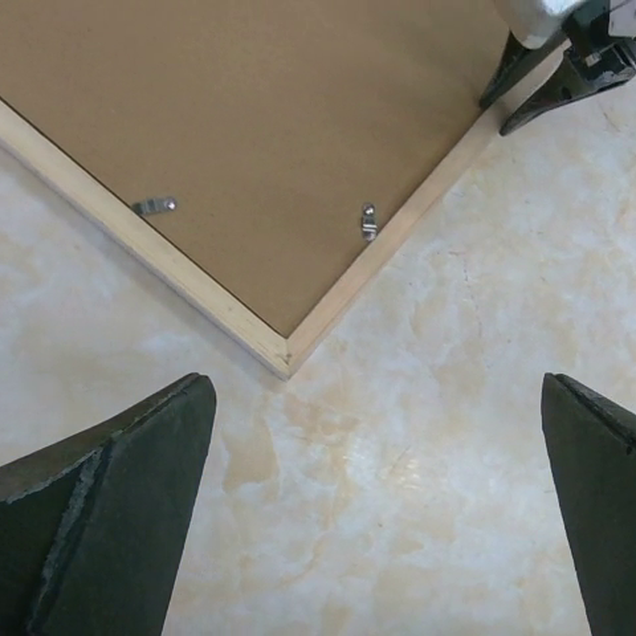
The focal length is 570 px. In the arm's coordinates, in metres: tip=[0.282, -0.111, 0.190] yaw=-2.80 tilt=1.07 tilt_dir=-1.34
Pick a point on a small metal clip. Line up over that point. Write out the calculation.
Small metal clip: at (163, 204)
Where the gripper would land: (318, 412)
Offset right in the image ≈ -0.087 m
Offset up in the image ≈ 0.110 m
Image right, in the arm's axes = (cos(yaw), sin(yaw)) = (cos(-2.80), sin(-2.80)) = (-0.942, -0.335)
Image up, in the arm's axes = (-sin(yaw), cos(yaw)) = (0.335, -0.942)
Move = offset right * image right + offset up * image up = -0.087 * (-0.942, -0.335) + 0.110 * (0.335, -0.942) = (0.119, -0.074) m
Goal = tip + move = (0.282, -0.111) + (0.119, -0.074) = (0.401, -0.185) m
Distance to move = sqrt(0.119^2 + (-0.074)^2) = 0.140 m
Lined up already (within 0.02 m)? 0.140 >= 0.02, so no
